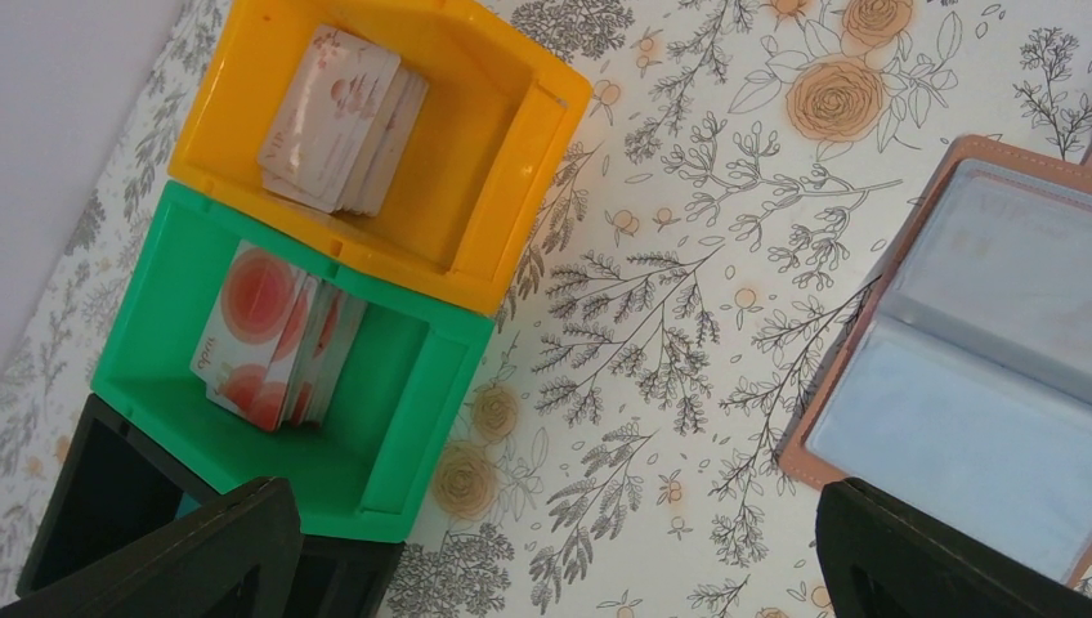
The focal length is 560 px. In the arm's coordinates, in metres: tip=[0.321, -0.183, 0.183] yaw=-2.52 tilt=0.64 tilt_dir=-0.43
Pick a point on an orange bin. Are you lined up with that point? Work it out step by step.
Orange bin: at (442, 241)
Where the gripper would land, going straight down: (693, 418)
Error right in the picture ≈ -0.131 m
Error up in the picture ≈ 0.095 m
Picture right, in the arm's axes = (cos(yaw), sin(yaw)) = (cos(-2.52), sin(-2.52)) = (-0.813, -0.582)
Picture up, in the arm's axes = (-sin(yaw), cos(yaw)) = (0.582, -0.813)
Move = error right × picture right + error up × picture up = -0.131 × (-0.813, -0.582) + 0.095 × (0.582, -0.813) = (0.162, -0.001) m
New position = tip + move = (0.321, -0.183) + (0.162, -0.001) = (0.483, -0.184) m
Length of the move = √(0.162² + (-0.001)²) = 0.162 m
Lined up (within 0.02 m)? 0.162 ≥ 0.02, so no
